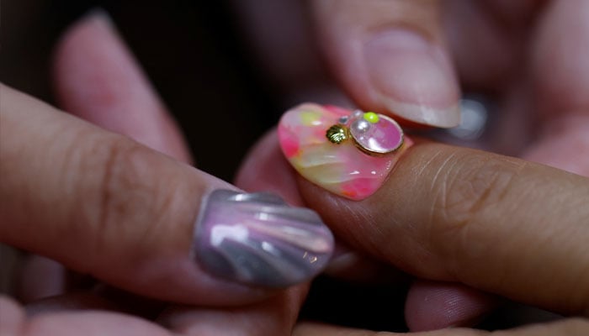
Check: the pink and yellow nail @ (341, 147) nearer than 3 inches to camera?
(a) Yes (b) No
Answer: (b)
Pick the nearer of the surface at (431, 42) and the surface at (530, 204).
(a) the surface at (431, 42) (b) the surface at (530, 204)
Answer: (b)
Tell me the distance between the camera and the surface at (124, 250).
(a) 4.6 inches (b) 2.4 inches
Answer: (a)
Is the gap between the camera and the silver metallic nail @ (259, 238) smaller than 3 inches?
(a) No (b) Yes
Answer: (a)
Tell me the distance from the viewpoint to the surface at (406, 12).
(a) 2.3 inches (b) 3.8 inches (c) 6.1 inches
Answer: (c)
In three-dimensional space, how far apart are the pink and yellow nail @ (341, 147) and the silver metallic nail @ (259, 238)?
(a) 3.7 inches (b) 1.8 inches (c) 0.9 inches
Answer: (c)
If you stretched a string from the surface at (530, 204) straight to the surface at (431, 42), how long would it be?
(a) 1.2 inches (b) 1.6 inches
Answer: (b)
